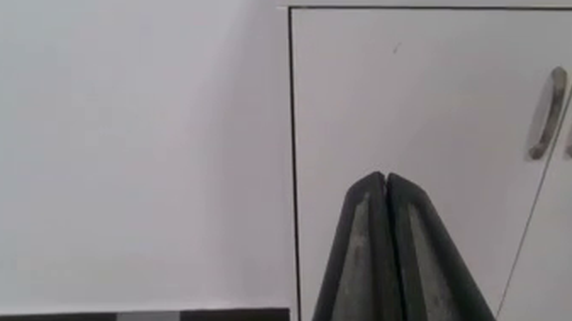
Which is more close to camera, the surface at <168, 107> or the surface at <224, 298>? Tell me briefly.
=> The surface at <168, 107>, I think.
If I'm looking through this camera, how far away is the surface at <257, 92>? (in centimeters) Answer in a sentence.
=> It's 70.6 centimeters away.
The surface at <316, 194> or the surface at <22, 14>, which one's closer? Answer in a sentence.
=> The surface at <316, 194> is nearer.
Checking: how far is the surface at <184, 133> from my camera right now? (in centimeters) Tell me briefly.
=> About 74.0 centimeters from the camera.
